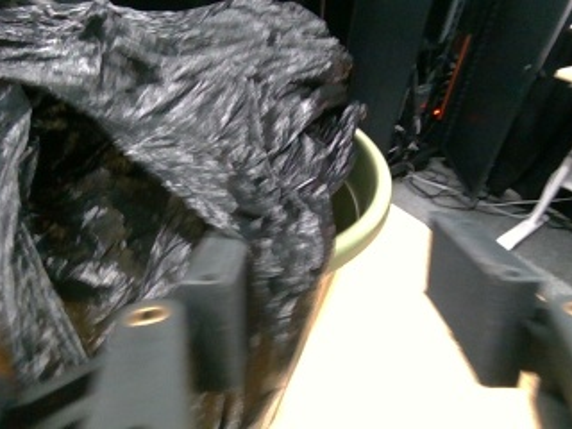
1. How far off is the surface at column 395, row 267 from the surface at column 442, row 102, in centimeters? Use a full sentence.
The surface at column 395, row 267 lies at a distance from the surface at column 442, row 102 of about 179.2 cm.
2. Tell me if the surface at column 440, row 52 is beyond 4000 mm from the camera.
no
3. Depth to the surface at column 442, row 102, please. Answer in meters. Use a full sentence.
The z-distance from the camera to the surface at column 442, row 102 is 1.972 m.
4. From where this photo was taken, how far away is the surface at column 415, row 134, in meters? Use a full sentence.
Looking through the camera, the surface at column 415, row 134 is about 1.918 m away.
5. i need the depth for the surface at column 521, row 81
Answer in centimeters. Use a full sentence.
Seen from the camera, the surface at column 521, row 81 lies at a depth of 147.5 cm.
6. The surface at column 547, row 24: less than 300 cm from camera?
yes
